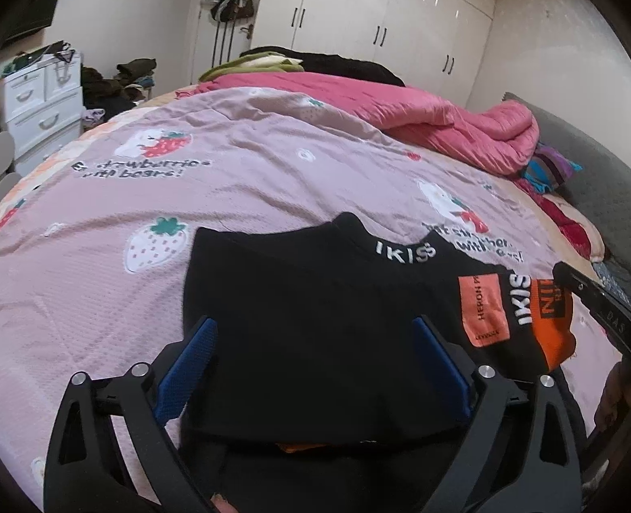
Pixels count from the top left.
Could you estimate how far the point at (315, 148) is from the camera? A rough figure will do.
42cm
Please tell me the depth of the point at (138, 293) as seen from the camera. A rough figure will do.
16cm
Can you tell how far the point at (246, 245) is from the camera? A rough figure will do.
21cm
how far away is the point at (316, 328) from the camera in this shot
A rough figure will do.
17cm
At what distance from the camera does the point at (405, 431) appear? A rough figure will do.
12cm
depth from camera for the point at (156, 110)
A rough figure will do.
44cm
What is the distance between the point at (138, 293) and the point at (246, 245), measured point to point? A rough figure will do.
10cm
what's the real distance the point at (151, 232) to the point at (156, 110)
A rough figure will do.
47cm
